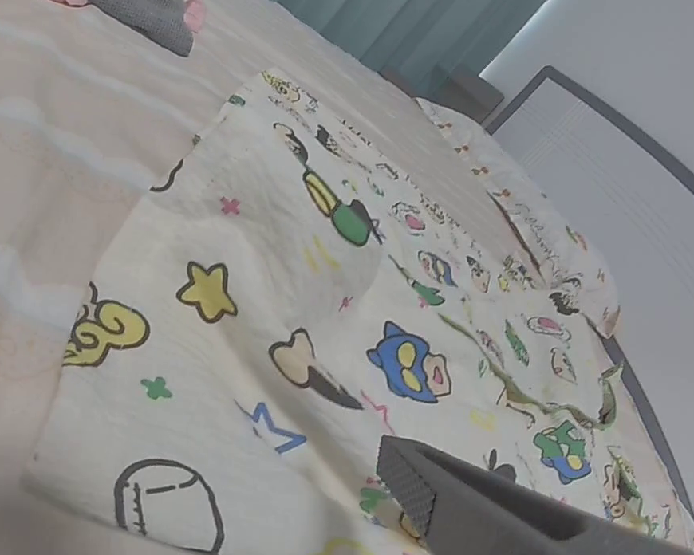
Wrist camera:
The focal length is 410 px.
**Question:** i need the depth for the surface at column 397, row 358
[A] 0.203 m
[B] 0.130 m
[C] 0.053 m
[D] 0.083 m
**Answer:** [A] 0.203 m

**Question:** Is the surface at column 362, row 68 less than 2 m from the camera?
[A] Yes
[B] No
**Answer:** [A] Yes

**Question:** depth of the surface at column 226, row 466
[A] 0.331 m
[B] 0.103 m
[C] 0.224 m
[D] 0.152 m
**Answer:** [B] 0.103 m

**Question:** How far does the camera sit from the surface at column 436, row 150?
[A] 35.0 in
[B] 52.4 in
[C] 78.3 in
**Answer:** [A] 35.0 in

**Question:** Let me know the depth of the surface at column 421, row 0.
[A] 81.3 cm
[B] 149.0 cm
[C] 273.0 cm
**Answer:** [B] 149.0 cm

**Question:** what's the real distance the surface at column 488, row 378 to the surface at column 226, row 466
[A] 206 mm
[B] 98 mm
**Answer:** [A] 206 mm

